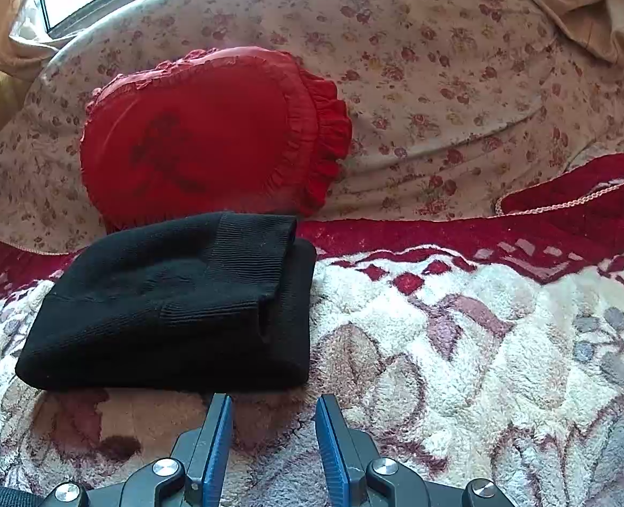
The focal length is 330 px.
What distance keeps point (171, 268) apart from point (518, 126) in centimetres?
53.7

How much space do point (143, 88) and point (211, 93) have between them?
0.111m

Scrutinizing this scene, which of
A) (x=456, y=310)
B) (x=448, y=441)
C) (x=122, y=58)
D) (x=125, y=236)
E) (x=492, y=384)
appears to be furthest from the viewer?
(x=122, y=58)

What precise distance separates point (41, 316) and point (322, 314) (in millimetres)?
209

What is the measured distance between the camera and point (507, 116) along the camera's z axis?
43.9 cm

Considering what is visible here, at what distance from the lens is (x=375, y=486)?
66mm

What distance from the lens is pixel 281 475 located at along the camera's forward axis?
5.02 inches

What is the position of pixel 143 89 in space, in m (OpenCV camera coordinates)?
(-0.227, -0.250, 0.393)

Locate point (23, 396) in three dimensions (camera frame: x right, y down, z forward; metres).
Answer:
(-0.232, 0.103, 0.173)

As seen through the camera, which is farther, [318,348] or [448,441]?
[318,348]

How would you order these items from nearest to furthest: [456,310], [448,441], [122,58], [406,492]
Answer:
[406,492]
[448,441]
[456,310]
[122,58]

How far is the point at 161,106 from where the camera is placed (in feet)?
1.282

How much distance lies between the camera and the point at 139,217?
0.432m

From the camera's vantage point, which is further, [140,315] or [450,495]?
[140,315]

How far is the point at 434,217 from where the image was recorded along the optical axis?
0.464 metres

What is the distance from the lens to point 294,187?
0.435 metres

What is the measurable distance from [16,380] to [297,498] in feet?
0.859

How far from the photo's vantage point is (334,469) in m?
0.074

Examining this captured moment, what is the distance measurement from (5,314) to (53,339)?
0.929ft

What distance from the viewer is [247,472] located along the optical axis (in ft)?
0.428

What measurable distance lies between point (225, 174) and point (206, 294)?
27.8 centimetres

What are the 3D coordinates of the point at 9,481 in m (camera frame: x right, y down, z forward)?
(-0.207, 0.146, 0.112)

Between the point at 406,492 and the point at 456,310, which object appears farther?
the point at 456,310
